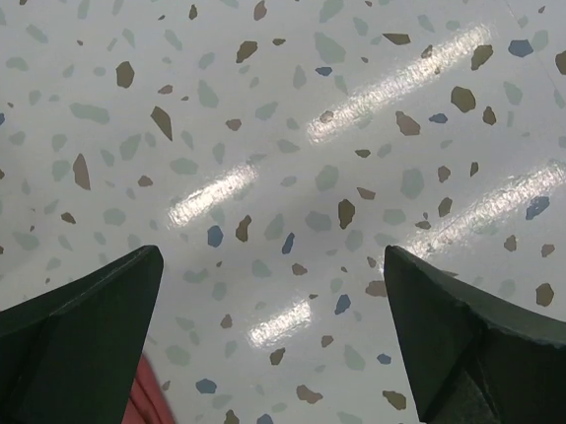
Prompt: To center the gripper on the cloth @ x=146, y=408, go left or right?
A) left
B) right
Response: A) left

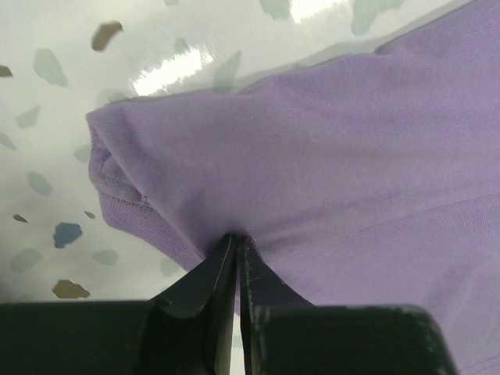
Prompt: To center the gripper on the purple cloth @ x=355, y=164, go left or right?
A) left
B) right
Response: B) right

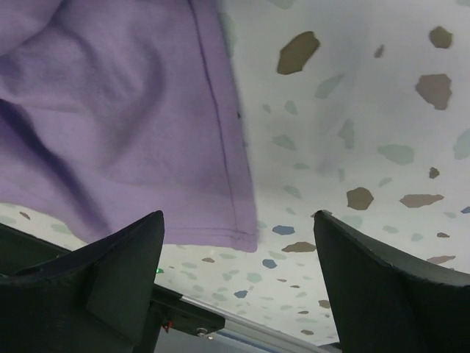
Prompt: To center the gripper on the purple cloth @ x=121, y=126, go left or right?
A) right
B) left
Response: B) left

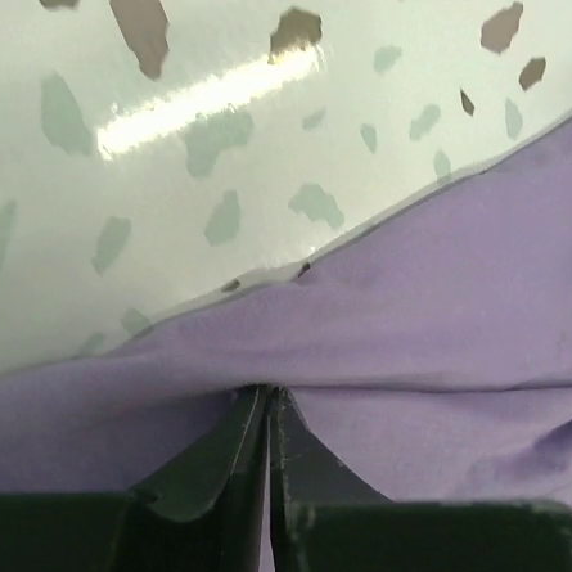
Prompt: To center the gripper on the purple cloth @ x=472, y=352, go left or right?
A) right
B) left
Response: A) right

